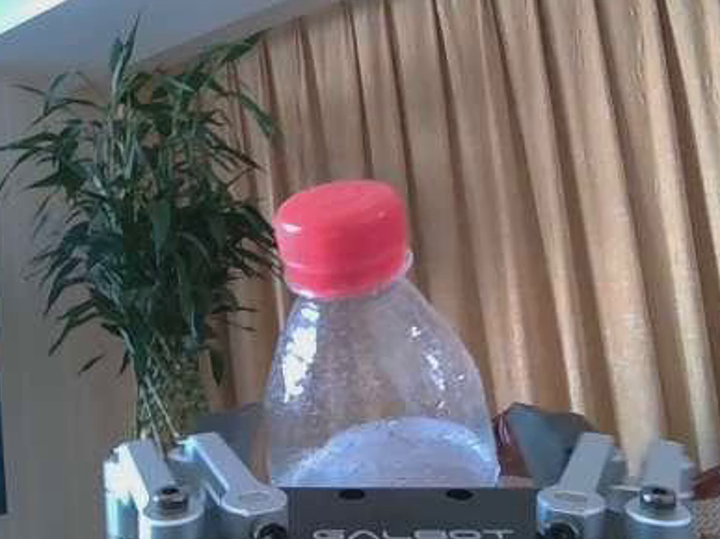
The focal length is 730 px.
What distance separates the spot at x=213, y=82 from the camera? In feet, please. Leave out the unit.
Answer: 7.5
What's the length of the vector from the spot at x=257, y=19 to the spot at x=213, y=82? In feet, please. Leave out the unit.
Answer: 1.6
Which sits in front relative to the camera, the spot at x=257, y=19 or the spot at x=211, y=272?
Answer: spot at x=211, y=272
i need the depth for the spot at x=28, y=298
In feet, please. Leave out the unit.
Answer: 8.9
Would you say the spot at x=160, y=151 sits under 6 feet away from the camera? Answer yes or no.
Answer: No.
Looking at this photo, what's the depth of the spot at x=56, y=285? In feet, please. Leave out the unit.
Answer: 7.1
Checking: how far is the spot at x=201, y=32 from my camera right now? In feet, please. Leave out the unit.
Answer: 8.7
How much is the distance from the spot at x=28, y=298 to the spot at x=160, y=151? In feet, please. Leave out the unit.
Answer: 2.9
